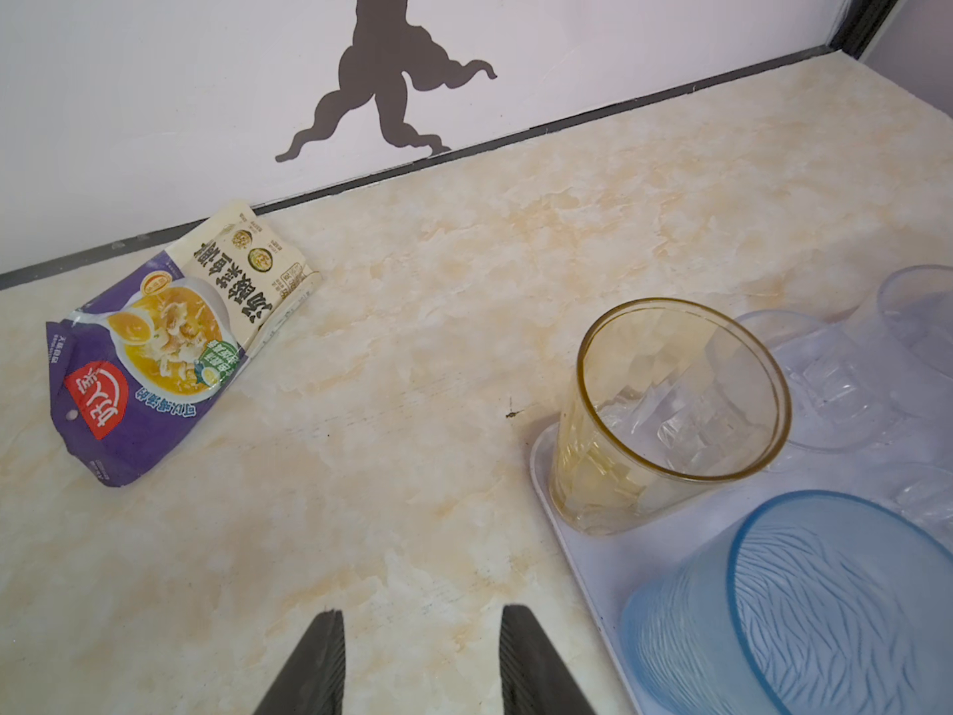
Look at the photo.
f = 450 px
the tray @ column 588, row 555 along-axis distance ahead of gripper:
14.7 cm
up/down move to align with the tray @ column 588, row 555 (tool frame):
13.5 cm down
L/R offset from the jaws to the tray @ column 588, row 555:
11.2 cm to the right
